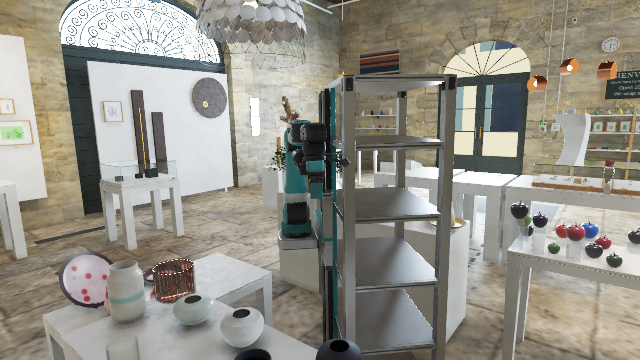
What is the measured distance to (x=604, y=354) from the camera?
2.291 meters

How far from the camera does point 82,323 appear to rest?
1675 mm

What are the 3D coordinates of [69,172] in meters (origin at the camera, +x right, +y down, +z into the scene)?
(-3.823, -0.114, 5.485)

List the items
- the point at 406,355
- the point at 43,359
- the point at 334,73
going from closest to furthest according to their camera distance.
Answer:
1. the point at 406,355
2. the point at 43,359
3. the point at 334,73

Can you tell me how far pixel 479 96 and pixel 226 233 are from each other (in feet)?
21.932

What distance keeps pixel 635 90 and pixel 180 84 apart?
8.323 metres

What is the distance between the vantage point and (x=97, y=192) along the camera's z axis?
6.064 metres

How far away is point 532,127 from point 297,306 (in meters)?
7.075

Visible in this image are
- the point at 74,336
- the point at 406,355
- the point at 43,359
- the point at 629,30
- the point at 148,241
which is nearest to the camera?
the point at 74,336

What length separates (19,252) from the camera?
410.3cm

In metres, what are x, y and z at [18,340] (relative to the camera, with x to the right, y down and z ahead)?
(-2.148, 1.144, 2.562)

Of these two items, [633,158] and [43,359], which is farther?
[633,158]

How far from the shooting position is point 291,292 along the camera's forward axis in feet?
10.452

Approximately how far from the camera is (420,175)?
4.207 metres

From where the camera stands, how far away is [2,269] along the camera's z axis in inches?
150.13

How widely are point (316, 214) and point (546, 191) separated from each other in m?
2.740

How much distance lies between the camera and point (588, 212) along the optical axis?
5531 millimetres

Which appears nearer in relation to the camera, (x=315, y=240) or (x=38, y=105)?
(x=315, y=240)

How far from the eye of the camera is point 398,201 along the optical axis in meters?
1.497

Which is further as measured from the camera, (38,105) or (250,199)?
(250,199)

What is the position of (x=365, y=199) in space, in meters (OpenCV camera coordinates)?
(0.195, 0.084, 1.544)

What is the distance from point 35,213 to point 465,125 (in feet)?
40.496

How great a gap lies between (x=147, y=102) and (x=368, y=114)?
19.491 ft
